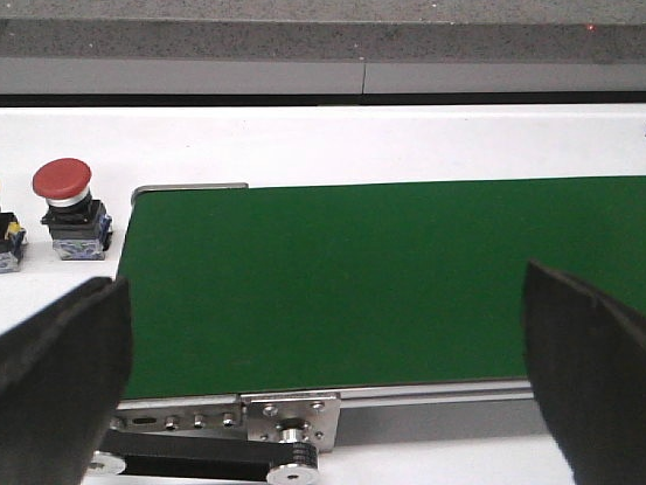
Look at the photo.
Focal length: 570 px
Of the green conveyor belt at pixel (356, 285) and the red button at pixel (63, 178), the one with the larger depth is the red button.
